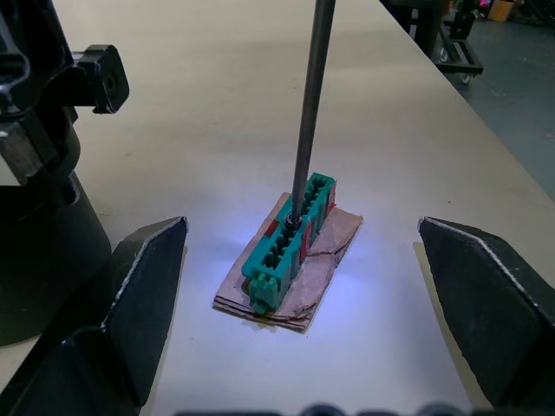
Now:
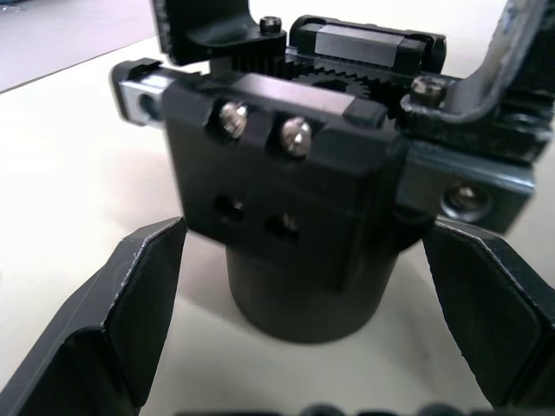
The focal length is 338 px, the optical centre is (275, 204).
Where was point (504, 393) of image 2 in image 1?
on the gripper
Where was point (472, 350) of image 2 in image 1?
on the gripper
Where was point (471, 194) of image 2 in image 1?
out of view
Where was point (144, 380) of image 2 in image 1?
on the gripper
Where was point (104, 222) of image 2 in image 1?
out of view
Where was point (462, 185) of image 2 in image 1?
out of view
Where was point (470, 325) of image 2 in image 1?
on the gripper
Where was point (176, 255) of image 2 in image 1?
on the gripper
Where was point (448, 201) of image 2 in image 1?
out of view
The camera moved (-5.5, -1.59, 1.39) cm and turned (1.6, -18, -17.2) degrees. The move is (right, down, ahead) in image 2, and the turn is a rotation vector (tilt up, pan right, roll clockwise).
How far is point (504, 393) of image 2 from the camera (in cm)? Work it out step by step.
Match in image 1: it moves with the camera, so can't triangulate
Estimated depth ≈ 6.2 cm
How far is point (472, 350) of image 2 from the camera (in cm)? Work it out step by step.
Match in image 1: it moves with the camera, so can't triangulate
Estimated depth ≈ 7.1 cm
